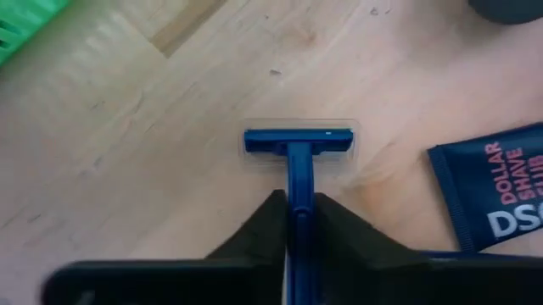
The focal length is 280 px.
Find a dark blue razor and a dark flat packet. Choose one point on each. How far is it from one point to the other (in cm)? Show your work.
Dark blue razor: at (299, 151), depth ≈ 9.7 cm
Dark flat packet: at (501, 199), depth ≈ 10.1 cm
Offset in the image plane ≈ 7.8 cm
Depth offset = 10.1 - 9.7 = 0.4 cm
Total distance = sqrt(offset in the image plane^2 + depth offset^2) = sqrt(7.8^2 + 0.4^2) = 7.8 cm
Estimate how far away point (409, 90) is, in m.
0.109
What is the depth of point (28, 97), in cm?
10.1
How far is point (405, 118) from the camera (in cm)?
10.9
